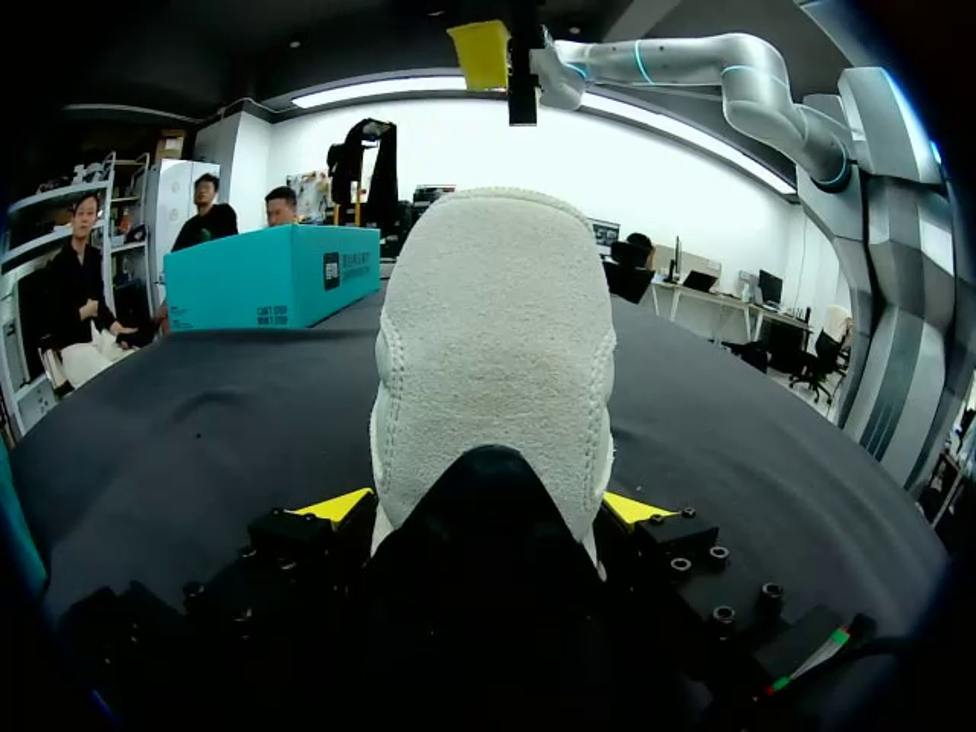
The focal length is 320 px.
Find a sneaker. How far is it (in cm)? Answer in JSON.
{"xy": [497, 351], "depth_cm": 7.4}
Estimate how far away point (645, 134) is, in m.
2.430
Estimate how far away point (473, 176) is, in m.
2.703
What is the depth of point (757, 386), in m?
0.298
